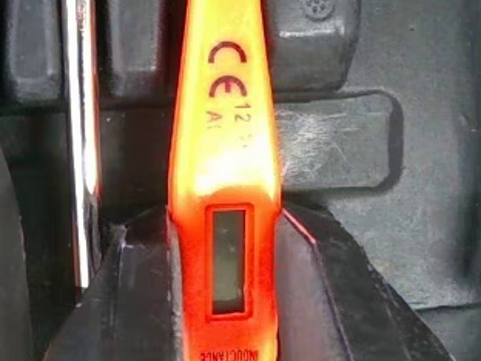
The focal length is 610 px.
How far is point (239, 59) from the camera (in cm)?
8.9
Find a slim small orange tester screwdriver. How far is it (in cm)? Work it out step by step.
Location: (224, 184)
Edges: (171, 165), (279, 165)
Span in pixels = 279 - 171 = 108 px
Real span ~ 1.6 cm
Distance = focal length * real span / span in pixels = 610 * 1.6 / 108 = 9.0 cm
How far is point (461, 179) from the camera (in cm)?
12.1
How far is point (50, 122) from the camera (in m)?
0.100
